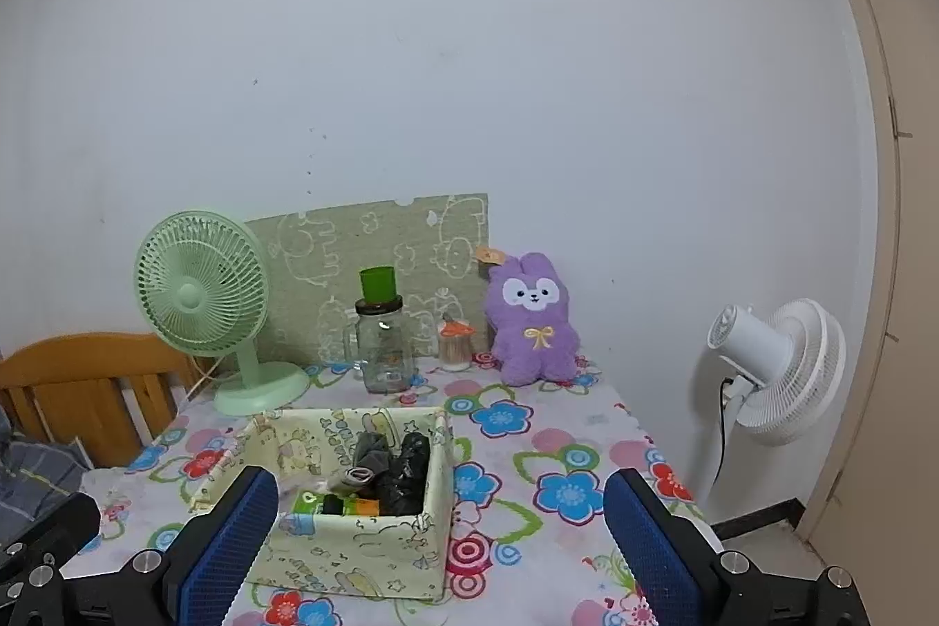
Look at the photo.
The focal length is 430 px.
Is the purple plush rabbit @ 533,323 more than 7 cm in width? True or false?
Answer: true
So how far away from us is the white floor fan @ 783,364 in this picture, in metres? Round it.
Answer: 0.58 m
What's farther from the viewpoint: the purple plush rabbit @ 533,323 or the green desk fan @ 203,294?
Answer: the purple plush rabbit
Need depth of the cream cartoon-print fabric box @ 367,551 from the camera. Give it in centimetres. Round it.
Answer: 28 cm
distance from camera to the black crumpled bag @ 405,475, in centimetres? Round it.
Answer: 36 cm
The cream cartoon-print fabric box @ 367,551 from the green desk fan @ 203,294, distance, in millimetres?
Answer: 411 mm
